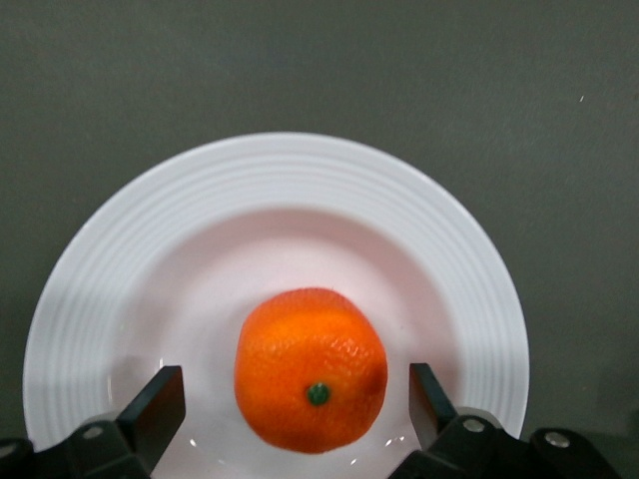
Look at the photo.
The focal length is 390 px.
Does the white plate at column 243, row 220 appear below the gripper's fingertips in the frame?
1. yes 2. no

2

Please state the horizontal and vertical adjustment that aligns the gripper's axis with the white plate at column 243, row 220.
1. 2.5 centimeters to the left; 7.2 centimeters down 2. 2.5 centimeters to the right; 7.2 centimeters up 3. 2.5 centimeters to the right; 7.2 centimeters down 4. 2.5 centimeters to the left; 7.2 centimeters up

4

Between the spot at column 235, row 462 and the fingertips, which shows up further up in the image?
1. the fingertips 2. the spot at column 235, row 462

1

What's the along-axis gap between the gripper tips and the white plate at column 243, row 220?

1.4 centimeters

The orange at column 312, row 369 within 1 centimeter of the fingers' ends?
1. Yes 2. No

2

